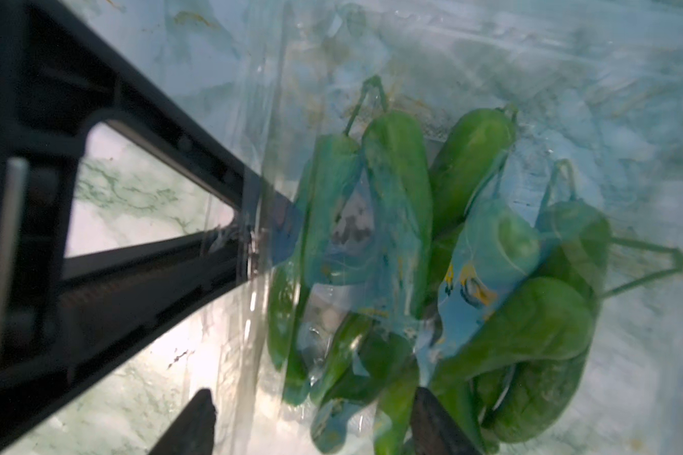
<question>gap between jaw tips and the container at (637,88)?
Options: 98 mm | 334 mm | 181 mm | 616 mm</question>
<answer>181 mm</answer>
